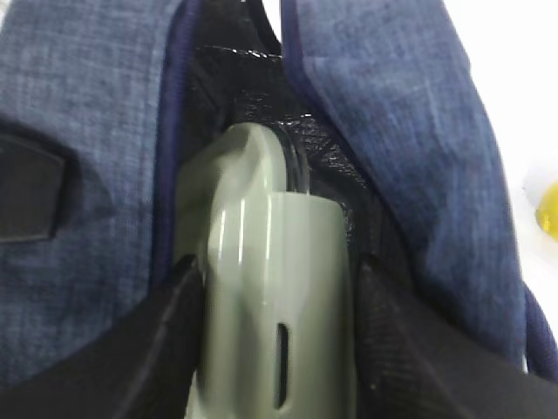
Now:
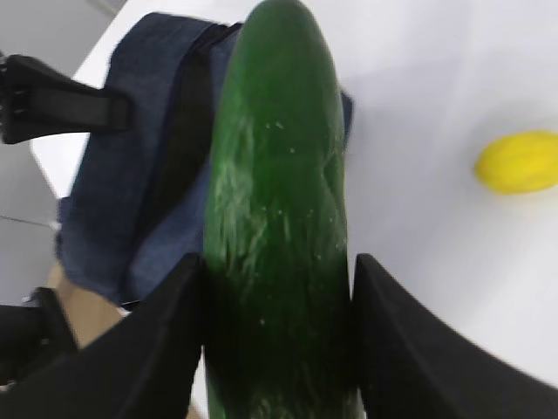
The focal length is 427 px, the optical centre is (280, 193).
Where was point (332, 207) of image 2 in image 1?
moved
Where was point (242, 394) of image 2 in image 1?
moved
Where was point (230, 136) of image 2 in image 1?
moved
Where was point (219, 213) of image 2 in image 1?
moved
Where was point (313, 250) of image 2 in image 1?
moved
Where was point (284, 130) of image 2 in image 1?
moved
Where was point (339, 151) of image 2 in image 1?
moved
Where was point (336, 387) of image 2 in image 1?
moved
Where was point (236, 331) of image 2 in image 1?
moved
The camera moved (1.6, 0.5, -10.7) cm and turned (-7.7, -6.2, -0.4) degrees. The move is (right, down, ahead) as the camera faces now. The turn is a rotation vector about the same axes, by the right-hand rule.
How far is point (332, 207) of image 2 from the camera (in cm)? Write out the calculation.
Same point in image 1: it moved, so can't triangulate
Depth by eye ~ 10.4 cm
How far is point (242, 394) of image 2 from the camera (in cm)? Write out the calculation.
Same point in image 1: it moved, so can't triangulate
Depth by eye ~ 9.8 cm
